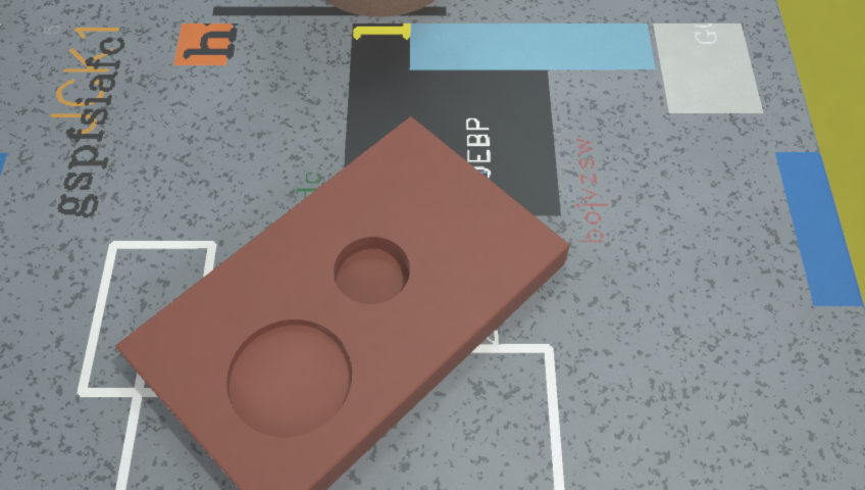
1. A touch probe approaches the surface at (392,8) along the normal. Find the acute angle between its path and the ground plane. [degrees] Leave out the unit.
0
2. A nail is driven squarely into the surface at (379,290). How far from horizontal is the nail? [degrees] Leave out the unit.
90
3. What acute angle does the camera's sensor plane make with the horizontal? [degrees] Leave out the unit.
30
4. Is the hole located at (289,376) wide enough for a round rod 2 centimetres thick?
Yes
